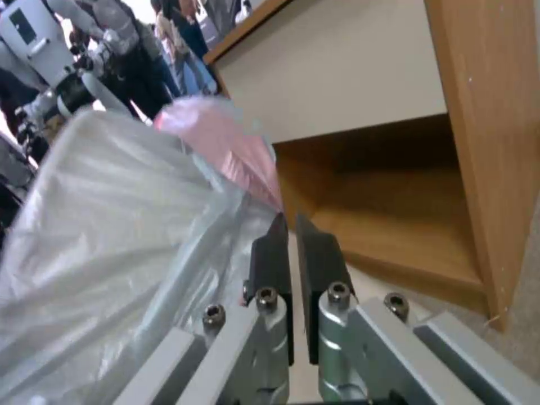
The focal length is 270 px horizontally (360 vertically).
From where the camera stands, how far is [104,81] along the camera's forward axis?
5.831 ft

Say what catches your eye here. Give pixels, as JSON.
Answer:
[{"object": "garbage bag", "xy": [112, 225]}]

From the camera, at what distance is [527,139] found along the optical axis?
433mm
